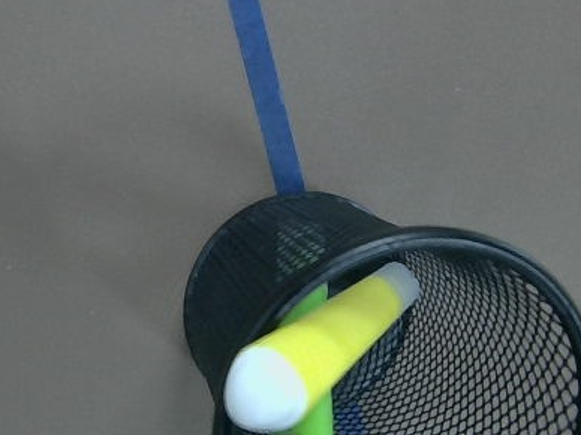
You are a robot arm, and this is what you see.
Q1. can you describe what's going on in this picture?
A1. a black mesh holder sits on a plain grey surface, with a yellow marker-like stick that has a white end inside it. there's something bright green in there too, under the yellow one. a strip of blue runs along the surface behind the holder.

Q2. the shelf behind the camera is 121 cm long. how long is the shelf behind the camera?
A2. it's 121 cm long.

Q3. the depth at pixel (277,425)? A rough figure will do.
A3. 120 millimeters.

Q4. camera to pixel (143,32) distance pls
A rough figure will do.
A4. 217 millimeters.

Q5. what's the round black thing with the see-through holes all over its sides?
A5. it's a mesh cup, like a pen holder.

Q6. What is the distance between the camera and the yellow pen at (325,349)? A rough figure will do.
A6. 135 millimeters.

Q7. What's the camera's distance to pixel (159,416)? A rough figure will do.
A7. 238 millimeters.

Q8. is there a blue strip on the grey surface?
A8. yes, a blue strip runs from the top of the photo down to the black holder.

